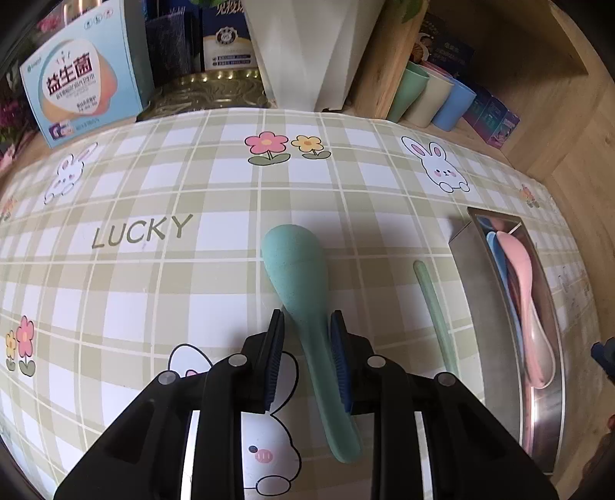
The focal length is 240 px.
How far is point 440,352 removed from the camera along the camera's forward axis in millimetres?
131

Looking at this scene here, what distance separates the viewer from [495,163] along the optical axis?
0.297 m

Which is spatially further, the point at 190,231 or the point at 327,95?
the point at 327,95

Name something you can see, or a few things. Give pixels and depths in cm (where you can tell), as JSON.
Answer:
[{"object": "green spoon", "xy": [303, 292], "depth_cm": 12.6}, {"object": "light blue box", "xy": [80, 89]}, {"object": "white plant pot", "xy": [307, 50]}, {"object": "thin green stick-like utensil", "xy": [432, 303], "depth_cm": 14.8}, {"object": "blue spoon", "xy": [496, 253]}, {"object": "steel tray", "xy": [461, 239], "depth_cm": 16.0}]

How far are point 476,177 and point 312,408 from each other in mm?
328

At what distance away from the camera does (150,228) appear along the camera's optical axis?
14.6 cm

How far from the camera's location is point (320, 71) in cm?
21.5

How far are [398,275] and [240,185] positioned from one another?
0.136 m

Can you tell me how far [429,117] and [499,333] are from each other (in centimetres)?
36.2

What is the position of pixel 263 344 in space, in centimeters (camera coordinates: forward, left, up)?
(9.3, 1.8, -3.7)

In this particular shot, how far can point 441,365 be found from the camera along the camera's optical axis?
12.7cm

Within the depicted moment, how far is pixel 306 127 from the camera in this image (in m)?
0.227

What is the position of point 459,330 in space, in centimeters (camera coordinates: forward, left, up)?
(14.1, -11.3, -5.5)

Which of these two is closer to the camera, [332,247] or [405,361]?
[405,361]

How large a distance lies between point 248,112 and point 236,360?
10.13 inches

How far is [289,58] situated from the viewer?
19.9 centimetres

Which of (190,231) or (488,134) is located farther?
(488,134)

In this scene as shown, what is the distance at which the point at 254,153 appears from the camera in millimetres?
195
